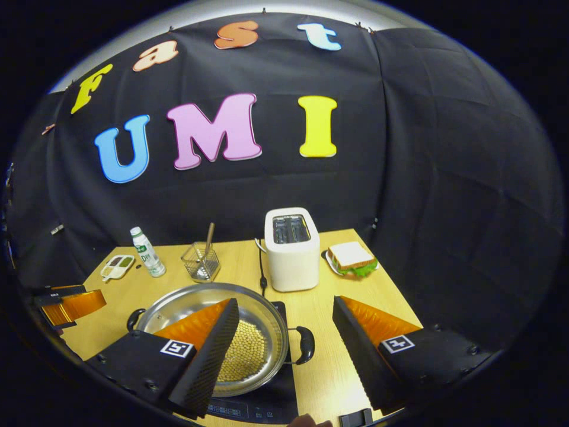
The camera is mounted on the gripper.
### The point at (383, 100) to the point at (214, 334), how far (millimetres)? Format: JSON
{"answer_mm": 1047}

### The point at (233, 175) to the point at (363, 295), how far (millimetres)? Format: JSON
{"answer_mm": 686}

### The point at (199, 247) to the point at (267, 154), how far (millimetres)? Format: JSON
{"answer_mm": 485}

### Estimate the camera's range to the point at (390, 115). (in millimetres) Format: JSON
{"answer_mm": 688}

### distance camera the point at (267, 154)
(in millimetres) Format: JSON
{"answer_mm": 746}

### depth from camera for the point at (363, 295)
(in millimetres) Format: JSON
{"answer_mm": 422}

